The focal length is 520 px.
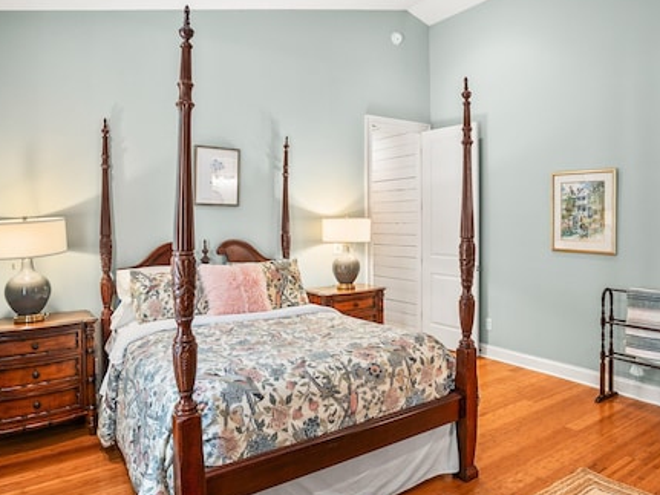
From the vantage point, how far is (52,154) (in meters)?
3.69

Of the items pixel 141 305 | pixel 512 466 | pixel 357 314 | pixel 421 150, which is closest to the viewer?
pixel 512 466

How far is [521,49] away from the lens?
187 inches

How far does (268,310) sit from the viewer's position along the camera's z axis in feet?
12.2

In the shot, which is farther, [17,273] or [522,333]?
[522,333]

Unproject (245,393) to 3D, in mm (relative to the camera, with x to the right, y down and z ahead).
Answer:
(-341, 593, 2111)

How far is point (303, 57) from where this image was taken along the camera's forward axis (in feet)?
15.9

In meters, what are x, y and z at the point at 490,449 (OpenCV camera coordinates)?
(0.99, 1.24, 3.13)

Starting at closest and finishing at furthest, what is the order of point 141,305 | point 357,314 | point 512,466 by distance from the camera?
1. point 512,466
2. point 141,305
3. point 357,314

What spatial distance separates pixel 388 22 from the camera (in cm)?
537

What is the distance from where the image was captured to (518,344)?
4863 millimetres

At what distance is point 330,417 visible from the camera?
7.54ft

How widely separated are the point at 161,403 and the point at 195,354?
1.30ft

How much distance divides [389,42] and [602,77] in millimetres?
2142

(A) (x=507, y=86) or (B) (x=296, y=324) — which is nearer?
(B) (x=296, y=324)

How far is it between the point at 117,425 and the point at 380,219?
3.87m

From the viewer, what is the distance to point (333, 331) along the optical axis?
9.90 ft

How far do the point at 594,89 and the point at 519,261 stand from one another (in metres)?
1.60

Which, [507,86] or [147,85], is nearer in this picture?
[147,85]

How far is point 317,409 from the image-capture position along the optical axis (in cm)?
227

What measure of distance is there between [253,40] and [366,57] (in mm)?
1242

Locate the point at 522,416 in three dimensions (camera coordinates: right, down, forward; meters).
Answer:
(1.38, 1.21, 3.65)

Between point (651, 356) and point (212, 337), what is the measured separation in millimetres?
3026
